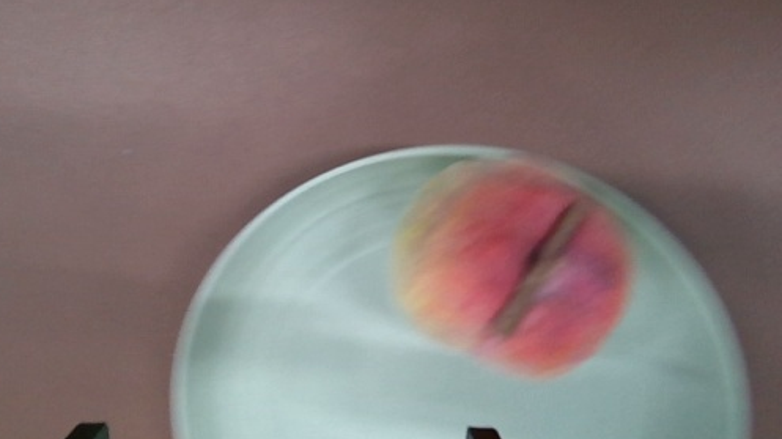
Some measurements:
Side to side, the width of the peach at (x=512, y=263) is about 8.1 centimeters.
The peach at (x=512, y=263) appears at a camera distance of 20.3 centimeters.
